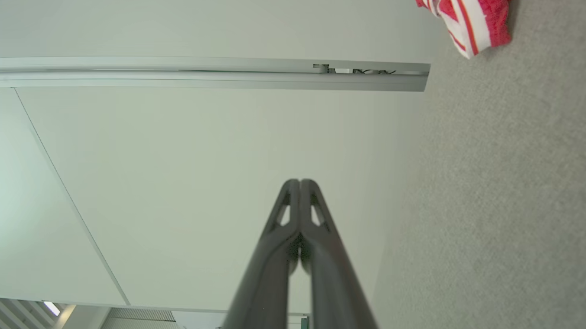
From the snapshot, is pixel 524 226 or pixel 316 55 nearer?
pixel 524 226

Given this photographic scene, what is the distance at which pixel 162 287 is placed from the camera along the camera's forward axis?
1.161 meters

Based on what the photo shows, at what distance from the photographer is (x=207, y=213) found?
93.8cm

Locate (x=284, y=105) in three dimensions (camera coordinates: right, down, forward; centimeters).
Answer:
(-2.1, -14.6, 71.8)

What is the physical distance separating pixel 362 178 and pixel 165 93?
1.840 feet

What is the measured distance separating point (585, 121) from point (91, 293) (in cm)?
156.0

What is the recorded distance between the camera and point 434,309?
0.294m

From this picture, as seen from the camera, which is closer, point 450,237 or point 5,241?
point 450,237

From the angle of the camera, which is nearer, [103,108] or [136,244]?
[103,108]

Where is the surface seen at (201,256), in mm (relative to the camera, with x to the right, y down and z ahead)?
(-329, 332, 1055)

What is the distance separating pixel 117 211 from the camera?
951 mm

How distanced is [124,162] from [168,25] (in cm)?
41.5

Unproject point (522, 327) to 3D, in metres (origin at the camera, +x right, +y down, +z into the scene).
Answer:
(0.148, 0.106, 0.175)

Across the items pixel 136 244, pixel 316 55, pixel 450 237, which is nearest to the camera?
pixel 450 237

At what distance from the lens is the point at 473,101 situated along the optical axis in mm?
245

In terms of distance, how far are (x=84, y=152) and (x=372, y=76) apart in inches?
31.68

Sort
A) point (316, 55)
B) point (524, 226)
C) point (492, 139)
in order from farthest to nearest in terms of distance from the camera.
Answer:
point (316, 55) > point (492, 139) > point (524, 226)

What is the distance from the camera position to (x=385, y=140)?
756 mm

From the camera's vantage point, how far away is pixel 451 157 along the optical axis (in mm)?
278

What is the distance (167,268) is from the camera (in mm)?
1096

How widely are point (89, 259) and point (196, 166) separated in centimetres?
64.8

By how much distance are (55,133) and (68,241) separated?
1.497 feet

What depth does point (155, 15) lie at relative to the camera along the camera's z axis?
62.4 cm
